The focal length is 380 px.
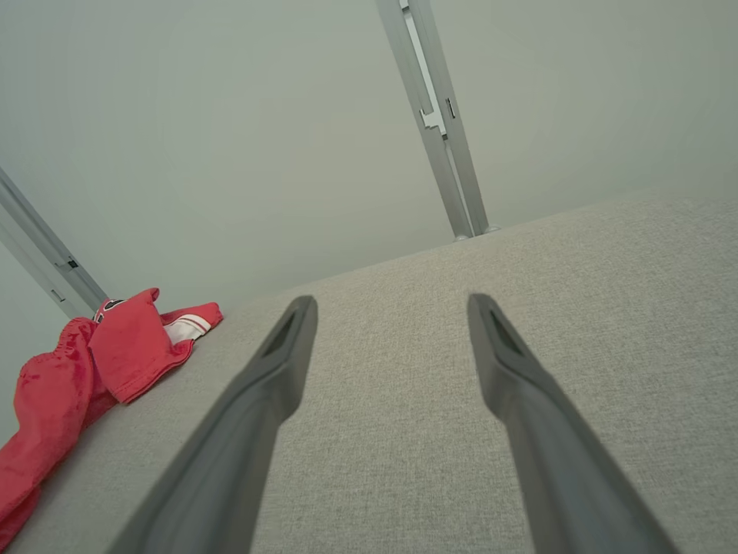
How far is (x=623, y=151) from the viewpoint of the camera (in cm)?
64.8

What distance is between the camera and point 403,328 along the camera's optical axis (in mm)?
361

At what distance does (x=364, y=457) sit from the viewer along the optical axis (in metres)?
0.260

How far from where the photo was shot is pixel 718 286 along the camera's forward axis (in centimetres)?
25.9

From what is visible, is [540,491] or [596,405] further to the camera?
[596,405]

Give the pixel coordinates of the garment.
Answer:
(79,378)

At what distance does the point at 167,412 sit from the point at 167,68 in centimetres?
65.4

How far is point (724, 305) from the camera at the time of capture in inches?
9.60

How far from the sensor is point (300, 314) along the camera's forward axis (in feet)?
0.332

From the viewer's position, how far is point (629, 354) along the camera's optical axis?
243 millimetres

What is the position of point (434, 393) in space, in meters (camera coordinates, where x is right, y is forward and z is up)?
(0.049, 0.280, -0.087)

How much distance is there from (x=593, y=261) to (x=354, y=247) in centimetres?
57.1

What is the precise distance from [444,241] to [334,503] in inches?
24.87

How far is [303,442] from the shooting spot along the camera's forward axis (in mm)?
295

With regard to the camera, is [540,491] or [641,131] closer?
[540,491]

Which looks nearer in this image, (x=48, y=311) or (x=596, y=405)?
(x=596, y=405)

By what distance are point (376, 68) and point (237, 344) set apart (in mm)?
521

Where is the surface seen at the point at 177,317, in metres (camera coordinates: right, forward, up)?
(-0.286, 0.573, -0.061)
